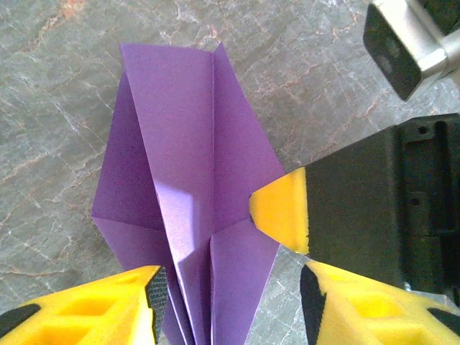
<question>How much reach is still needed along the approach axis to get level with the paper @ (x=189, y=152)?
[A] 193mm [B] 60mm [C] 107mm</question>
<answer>[B] 60mm</answer>
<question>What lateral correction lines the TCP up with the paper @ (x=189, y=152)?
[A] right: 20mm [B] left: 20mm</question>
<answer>[B] left: 20mm</answer>
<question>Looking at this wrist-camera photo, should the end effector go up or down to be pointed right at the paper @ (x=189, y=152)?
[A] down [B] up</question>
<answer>[B] up</answer>
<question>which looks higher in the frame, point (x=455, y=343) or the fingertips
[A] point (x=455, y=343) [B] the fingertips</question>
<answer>[B] the fingertips</answer>
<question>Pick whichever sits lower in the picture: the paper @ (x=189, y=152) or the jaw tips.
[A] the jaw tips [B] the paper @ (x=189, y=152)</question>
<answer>[A] the jaw tips</answer>
